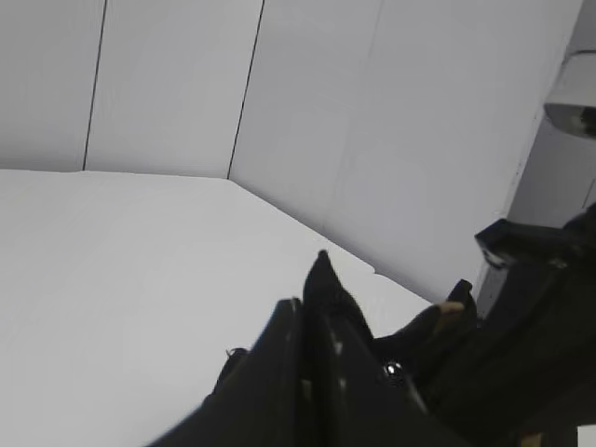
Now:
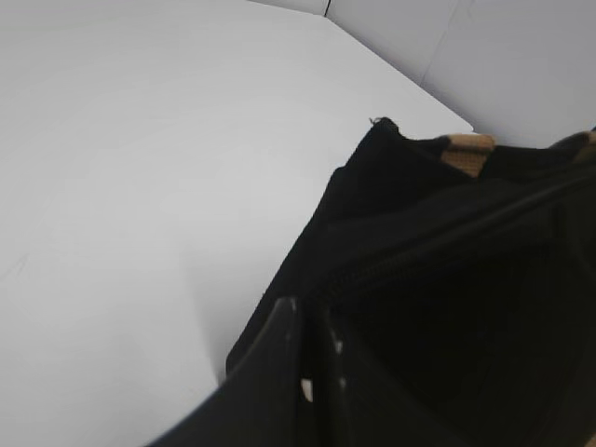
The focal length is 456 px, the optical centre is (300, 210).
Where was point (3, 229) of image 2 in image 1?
out of view
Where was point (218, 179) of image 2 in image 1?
[102, 384]
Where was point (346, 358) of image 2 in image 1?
on the gripper
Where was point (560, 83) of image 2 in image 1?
[422, 223]
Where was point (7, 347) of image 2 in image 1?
out of view
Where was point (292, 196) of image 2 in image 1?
[186, 386]
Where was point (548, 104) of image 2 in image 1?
[418, 242]
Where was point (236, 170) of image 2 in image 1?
[123, 369]
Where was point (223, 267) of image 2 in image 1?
out of view
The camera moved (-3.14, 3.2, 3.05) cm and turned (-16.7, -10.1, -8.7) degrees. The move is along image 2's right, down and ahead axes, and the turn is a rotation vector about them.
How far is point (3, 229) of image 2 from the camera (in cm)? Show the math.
In image 1: out of view, so can't triangulate
Depth by eye ≈ 29.1 cm
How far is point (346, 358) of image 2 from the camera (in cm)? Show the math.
In image 1: it moves with the camera, so can't triangulate
Depth by eye ≈ 8.7 cm
